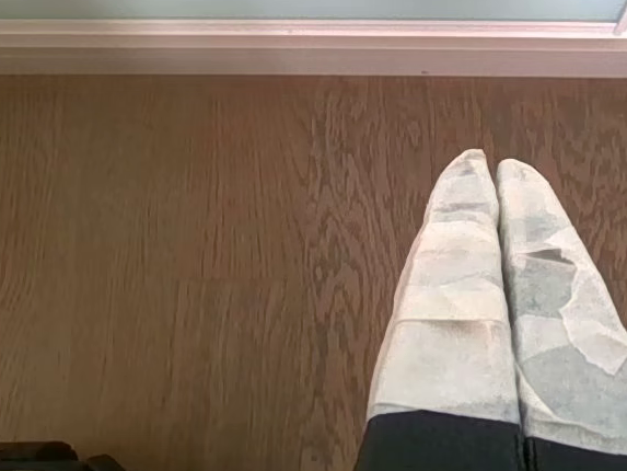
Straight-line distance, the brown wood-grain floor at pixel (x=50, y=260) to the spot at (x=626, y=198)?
About 610 mm

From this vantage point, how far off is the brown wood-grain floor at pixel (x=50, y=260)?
About 784 mm

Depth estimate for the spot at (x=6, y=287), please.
About 783 mm

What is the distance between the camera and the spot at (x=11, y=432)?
About 747 mm

